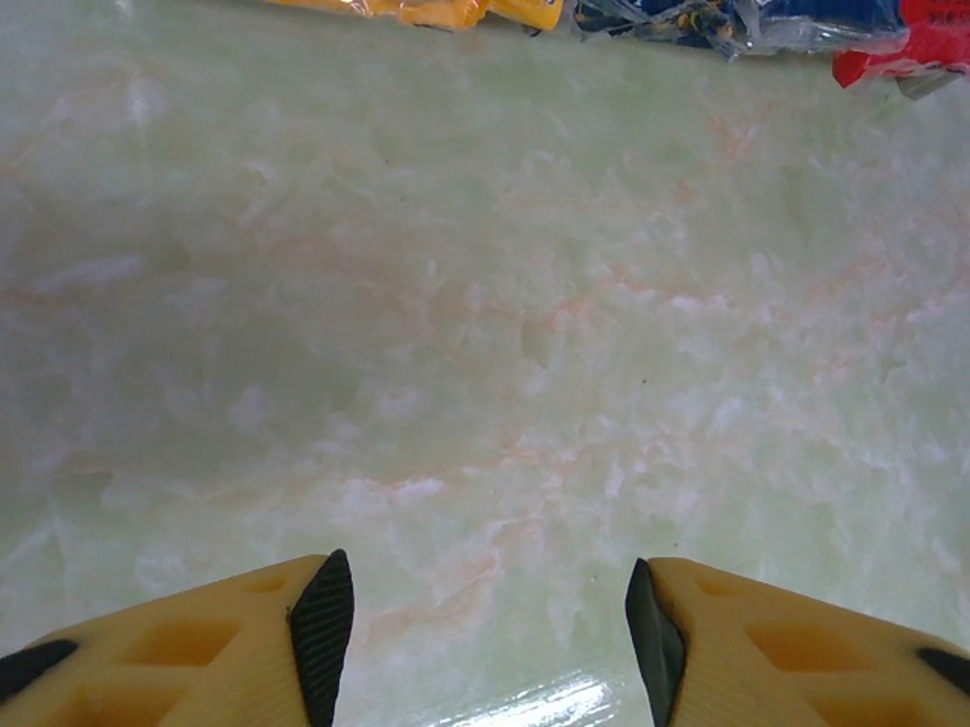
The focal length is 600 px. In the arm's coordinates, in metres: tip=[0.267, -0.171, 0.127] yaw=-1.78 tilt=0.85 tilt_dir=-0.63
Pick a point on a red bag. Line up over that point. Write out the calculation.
Red bag: at (937, 46)
Going straight down, the gripper lands at: (346, 529)
Offset right in the picture: about 0.204 m
Offset up in the picture: about 0.190 m
Picture right, in the arm's axes = (cos(yaw), sin(yaw)) = (cos(-1.78), sin(-1.78)) = (-0.208, -0.978)
Picture up, in the arm's axes = (-sin(yaw), cos(yaw)) = (0.978, -0.208)
Move = offset right * picture right + offset up * picture up = 0.204 * (-0.208, -0.978) + 0.190 * (0.978, -0.208) = (0.143, -0.239) m
Goal = tip + move = (0.267, -0.171) + (0.143, -0.239) = (0.410, -0.410) m
Distance to move = sqrt(0.143^2 + (-0.239)^2) = 0.279 m
Lined up already (within 0.02 m)? 0.279 >= 0.02, so no
